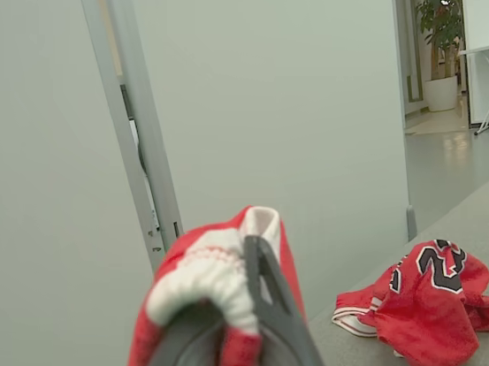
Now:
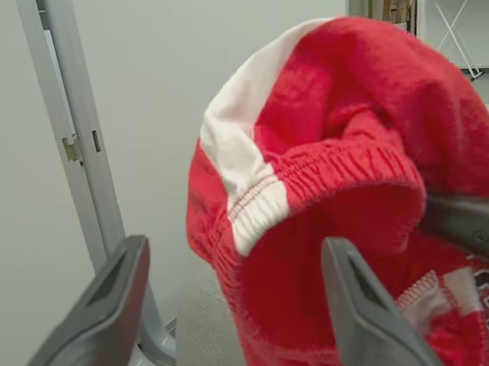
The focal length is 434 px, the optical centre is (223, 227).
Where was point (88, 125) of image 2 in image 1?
[170, 216]
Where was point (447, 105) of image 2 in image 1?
moved
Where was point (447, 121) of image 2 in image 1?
moved
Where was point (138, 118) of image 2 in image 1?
[212, 205]
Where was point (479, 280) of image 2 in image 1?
moved
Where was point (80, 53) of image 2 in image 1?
[162, 153]
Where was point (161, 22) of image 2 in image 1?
[231, 117]
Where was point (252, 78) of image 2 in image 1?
moved
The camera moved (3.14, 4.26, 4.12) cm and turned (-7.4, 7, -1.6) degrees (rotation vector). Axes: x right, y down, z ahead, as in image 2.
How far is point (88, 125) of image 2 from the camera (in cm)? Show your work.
Match in image 1: (170, 216)
Lens distortion: small
With the camera's turn undone = (170, 216) rotated by (7.4, -7, 1.6) degrees = (115, 156)
Parallax in y = 156 − 125 = 31 px
Pixels from centre = 156 − 227 = -71 px
Depth = (focal length × move down − pixels from centre × move ahead) ÷ parallax = (434 × 4.26 − (-71) × 4.12) ÷ 31 = (1848.84 − (-292.52)) ÷ 31 = 2141.36 ÷ 31 = 69.1 cm
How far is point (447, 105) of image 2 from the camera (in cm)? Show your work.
Match in image 1: it moved, so can't triangulate
Depth by eye ≈ 14.9 cm
